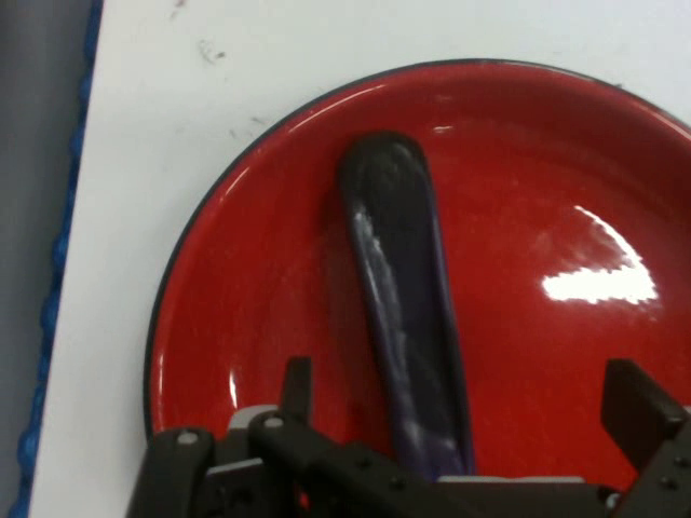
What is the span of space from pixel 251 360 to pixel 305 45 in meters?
0.15

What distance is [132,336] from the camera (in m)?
0.28

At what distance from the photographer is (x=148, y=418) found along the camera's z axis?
0.25 m

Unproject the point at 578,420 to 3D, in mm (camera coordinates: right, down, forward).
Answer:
(89, 63, 254)

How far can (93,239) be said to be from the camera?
295 millimetres

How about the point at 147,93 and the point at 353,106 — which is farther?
the point at 147,93

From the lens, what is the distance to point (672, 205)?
0.26m

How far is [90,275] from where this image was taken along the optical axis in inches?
11.43

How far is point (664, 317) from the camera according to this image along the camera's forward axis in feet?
0.87

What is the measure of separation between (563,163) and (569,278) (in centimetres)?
4.9

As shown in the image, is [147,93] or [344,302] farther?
[147,93]

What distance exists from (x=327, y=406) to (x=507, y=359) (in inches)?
2.94

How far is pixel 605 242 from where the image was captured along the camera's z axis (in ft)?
0.90

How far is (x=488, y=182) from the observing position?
0.28 meters

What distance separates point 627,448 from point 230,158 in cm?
21.0

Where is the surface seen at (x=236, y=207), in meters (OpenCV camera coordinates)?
(-0.045, -0.021, 0.267)

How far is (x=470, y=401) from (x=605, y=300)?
0.07 meters

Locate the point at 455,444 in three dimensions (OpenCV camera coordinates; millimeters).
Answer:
(39, 66, 233)

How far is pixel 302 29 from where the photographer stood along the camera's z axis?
0.32 meters
